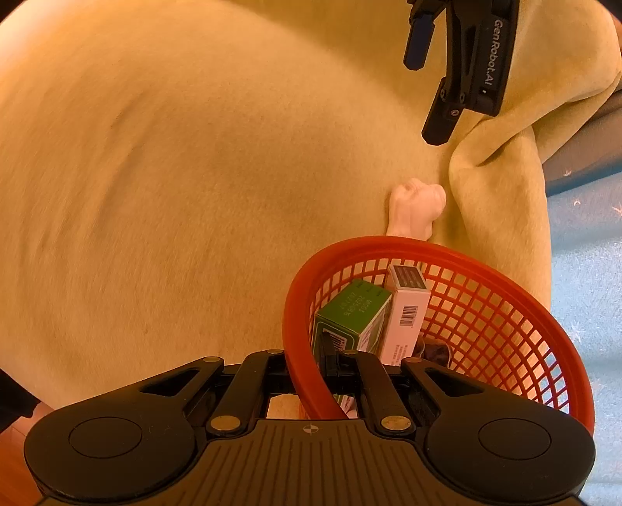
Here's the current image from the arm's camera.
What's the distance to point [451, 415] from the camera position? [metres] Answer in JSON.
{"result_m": 0.053}
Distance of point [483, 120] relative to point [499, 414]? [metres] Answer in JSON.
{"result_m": 0.445}
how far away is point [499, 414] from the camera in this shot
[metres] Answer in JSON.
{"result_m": 0.050}
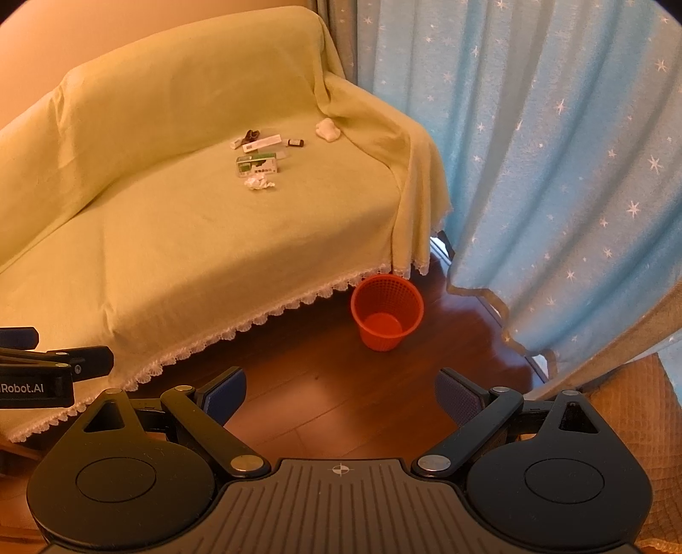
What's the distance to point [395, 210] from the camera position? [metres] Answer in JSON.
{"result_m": 0.723}
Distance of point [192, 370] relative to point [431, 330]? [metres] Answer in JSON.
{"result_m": 0.706}
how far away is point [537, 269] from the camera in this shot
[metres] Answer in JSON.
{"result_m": 0.647}
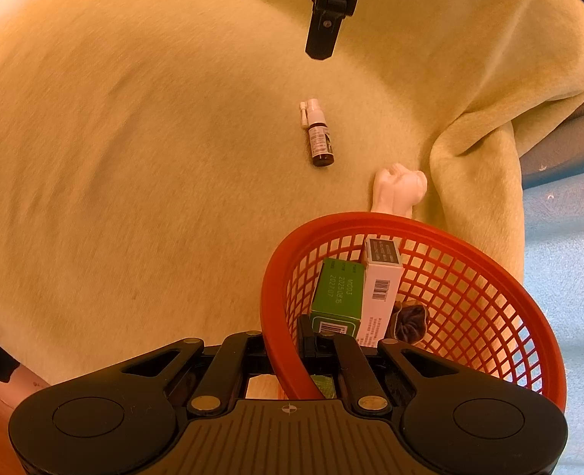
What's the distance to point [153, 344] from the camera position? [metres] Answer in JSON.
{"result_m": 0.186}
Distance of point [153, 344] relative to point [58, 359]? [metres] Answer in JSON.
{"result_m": 0.088}
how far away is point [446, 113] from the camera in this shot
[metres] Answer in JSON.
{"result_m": 0.373}
